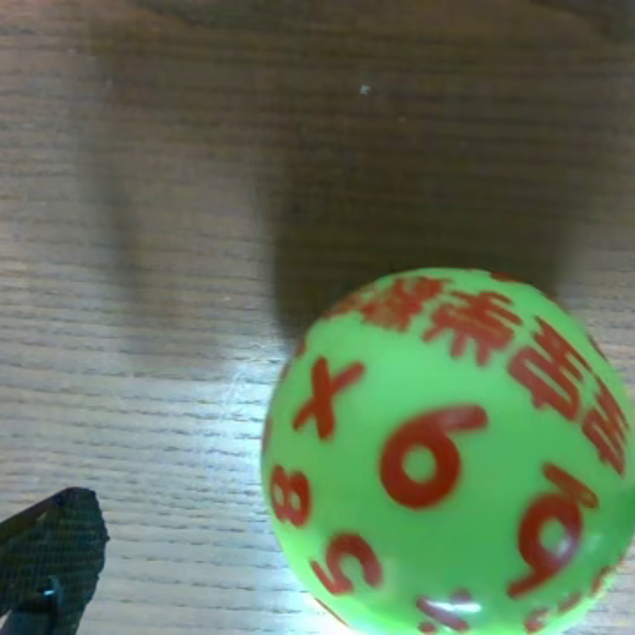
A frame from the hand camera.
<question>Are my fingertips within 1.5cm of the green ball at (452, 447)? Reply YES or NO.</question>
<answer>NO</answer>
